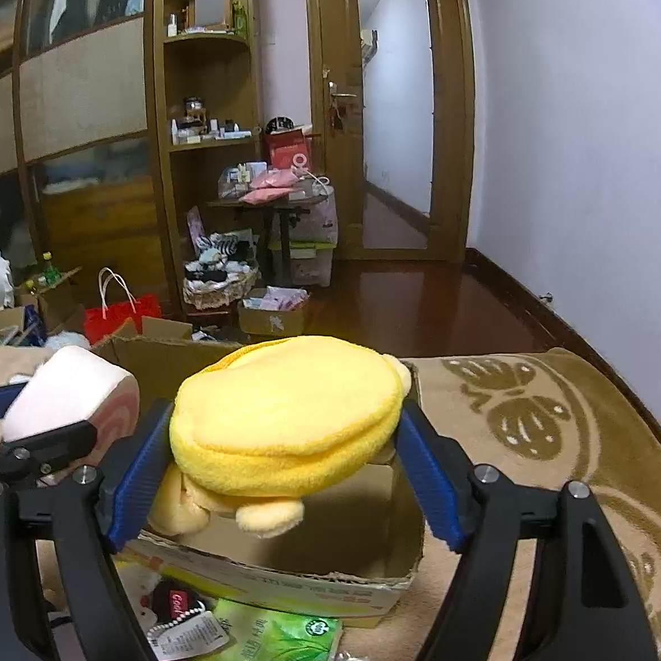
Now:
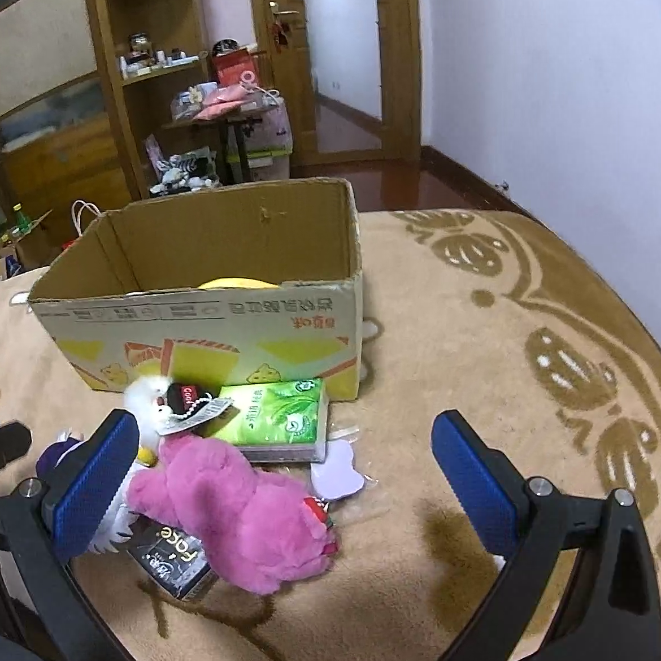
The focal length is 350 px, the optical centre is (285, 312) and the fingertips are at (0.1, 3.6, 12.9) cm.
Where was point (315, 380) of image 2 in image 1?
[331, 621]
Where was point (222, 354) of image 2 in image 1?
[223, 586]
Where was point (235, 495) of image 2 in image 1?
out of view
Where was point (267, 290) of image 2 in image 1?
[290, 578]
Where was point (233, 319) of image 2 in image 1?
[241, 579]
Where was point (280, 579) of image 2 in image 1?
out of view
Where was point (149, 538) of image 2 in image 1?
out of view
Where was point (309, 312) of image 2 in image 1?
[341, 594]
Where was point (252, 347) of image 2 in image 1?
[261, 594]
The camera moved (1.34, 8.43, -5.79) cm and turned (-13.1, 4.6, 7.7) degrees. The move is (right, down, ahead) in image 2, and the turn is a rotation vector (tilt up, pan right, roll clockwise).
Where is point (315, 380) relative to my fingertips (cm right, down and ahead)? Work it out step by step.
In image 1: (331, 621)
Lens distortion: too large to triangulate
Depth by eye ≈ 22.6 cm
Right of the camera = (x - centre x) × depth / focal length = (315 - 285) × 22.6 / 350 = 1.9 cm
Down from the camera = (y - centre y) × depth / focal length = (380 - 312) × 22.6 / 350 = 4.4 cm
From the fingertips = (right, down, depth) - fingertips = (1.9, 4.4, 22.6) - (0.1, 3.6, 12.9) = (1.8, 0.8, 9.7) cm
If I closed now, would that point be between the fingertips? no
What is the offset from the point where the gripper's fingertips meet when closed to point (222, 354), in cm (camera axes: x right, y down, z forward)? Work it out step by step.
In image 1: (223, 586)
Lens distortion: too large to triangulate
Depth by eye ≈ 22.1 cm
Right of the camera = (x - centre x) × depth / focal length = (222 - 285) × 22.1 / 350 = -4.0 cm
Down from the camera = (y - centre y) × depth / focal length = (354 - 312) × 22.1 / 350 = 2.7 cm
From the fingertips = (right, down, depth) - fingertips = (-4.0, 2.7, 22.1) - (0.1, 3.6, 12.9) = (-4.1, -0.9, 9.2) cm
If I closed now, would that point be between the fingertips? no
